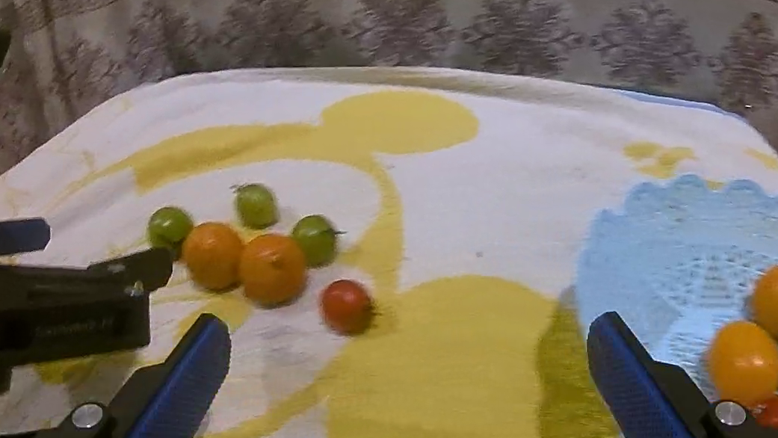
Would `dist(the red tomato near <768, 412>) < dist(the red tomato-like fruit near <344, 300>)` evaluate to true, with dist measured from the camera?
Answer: yes
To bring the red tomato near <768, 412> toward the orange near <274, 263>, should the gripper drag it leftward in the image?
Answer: yes
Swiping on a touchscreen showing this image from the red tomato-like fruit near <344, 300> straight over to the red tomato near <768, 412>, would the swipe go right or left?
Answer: right
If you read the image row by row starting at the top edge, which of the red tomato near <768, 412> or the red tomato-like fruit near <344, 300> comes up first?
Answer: the red tomato-like fruit
